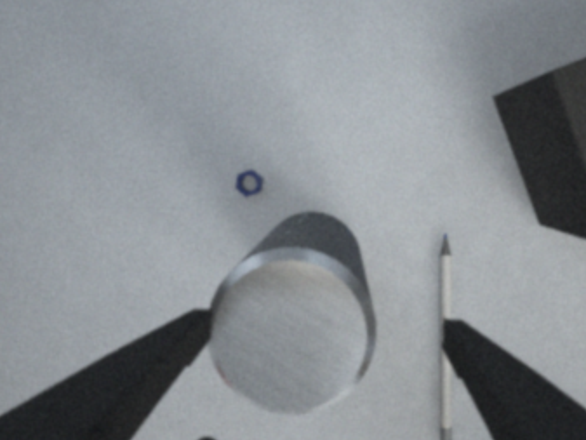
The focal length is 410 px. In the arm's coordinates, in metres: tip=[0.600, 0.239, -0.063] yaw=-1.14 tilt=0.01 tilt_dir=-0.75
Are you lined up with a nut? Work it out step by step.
Nut: pixel (258, 183)
Spot straight below the gripper: (326, 325)
Gap right in the image ~ -0.049 m
Gap up in the image ~ 0.046 m
Image right, in the arm's axes = (cos(yaw), sin(yaw)) = (cos(-1.14), sin(-1.14)) = (0.418, -0.909)
Image up, in the arm's axes = (-sin(yaw), cos(yaw)) = (0.909, 0.418)
Move = gap right * image right + gap up * image up = -0.049 * (0.418, -0.909) + 0.046 * (0.909, 0.418) = (0.021, 0.064) m
Target = tip + move = (0.600, 0.239) + (0.021, 0.064) = (0.621, 0.303) m
Distance to move = sqrt(0.021**2 + 0.064**2) = 0.067 m
Lined up (within 0.02 m)? 0.067 >= 0.02, so no
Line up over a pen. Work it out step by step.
Pen: pixel (444, 366)
Spot straight below the gripper: (326, 325)
Gap right in the image ~ 0.076 m
Gap up in the image ~ -0.071 m
Image right, in the arm's axes = (cos(yaw), sin(yaw)) = (cos(-1.14), sin(-1.14)) = (0.418, -0.909)
Image up, in the arm's axes = (-sin(yaw), cos(yaw)) = (0.909, 0.418)
Move = gap right * image right + gap up * image up = 0.076 * (0.418, -0.909) + (-0.071) * (0.909, 0.418) = (-0.033, -0.099) m
Target = tip + move = (0.600, 0.239) + (-0.033, -0.099) = (0.567, 0.140) m
Distance to move = sqrt((-0.033)**2 + (-0.099)**2) = 0.104 m
Lined up before the move (within 0.02 m)? 0.104 >= 0.02, so no
